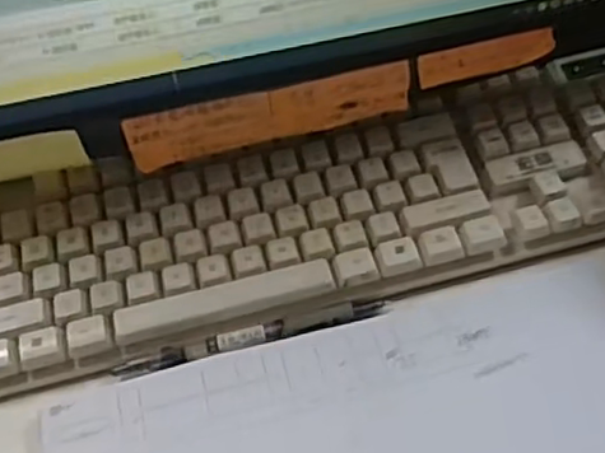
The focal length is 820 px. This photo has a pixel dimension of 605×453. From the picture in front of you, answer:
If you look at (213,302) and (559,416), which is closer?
(559,416)

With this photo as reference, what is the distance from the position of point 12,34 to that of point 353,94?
172 mm

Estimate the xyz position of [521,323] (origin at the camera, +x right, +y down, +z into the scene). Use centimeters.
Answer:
(11.1, 5.0, 41.1)

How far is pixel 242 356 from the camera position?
1.361 feet

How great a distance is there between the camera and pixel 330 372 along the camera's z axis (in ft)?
1.333

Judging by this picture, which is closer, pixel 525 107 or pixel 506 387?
pixel 506 387

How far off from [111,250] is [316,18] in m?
0.165

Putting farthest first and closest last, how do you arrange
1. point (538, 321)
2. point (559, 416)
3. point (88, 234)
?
point (88, 234)
point (538, 321)
point (559, 416)

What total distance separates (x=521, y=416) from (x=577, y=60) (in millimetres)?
239

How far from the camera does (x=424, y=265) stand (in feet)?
1.427

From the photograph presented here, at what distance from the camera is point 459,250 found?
43.7cm

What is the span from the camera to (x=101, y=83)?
41.5 cm

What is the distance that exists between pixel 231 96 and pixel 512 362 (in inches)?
7.76

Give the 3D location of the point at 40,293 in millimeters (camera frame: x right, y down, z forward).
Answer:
(-138, 35, 436)

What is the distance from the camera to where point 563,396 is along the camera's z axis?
0.379 meters

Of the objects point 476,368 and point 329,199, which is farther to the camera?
point 329,199

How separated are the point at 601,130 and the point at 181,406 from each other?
11.10 inches

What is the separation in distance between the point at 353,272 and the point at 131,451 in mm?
141

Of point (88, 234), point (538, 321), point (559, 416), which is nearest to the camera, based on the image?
point (559, 416)

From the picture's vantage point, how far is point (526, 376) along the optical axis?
39.0 cm

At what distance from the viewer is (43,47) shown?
0.397 meters

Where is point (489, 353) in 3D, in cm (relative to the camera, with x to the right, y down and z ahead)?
(9.3, 6.3, 40.3)

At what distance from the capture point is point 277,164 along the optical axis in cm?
47.0
